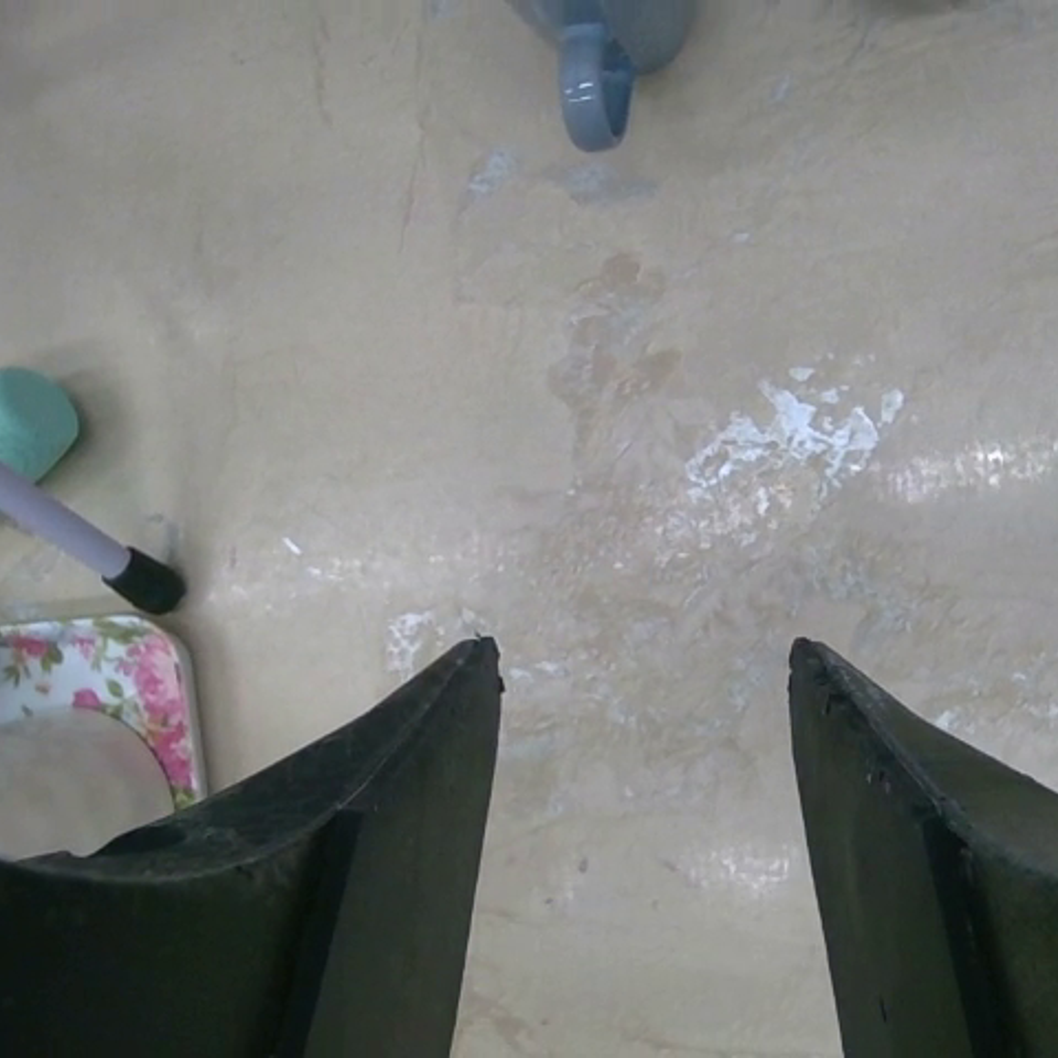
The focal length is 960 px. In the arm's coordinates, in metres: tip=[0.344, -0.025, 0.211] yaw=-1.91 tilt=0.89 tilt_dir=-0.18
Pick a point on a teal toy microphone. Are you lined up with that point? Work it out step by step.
Teal toy microphone: pixel (9, 408)
Where the gripper would land if lowered straight down: (750, 651)
Gap right in the image ≈ -0.266 m
Gap up in the image ≈ 0.090 m
Image right, in the arm's axes = (cos(yaw), sin(yaw)) = (cos(-1.91), sin(-1.91)) = (-0.333, -0.943)
Image up, in the arm's axes = (-sin(yaw), cos(yaw)) = (0.943, -0.333)
Move = gap right × image right + gap up × image up = -0.266 × (-0.333, -0.943) + 0.090 × (0.943, -0.333) = (0.173, 0.221) m
New position = tip + move = (0.344, -0.025) + (0.173, 0.221) = (0.517, 0.196) m
Length of the move = √(0.173² + 0.221²) = 0.281 m
Lined up (within 0.02 m)? 0.281 ≥ 0.02, so no
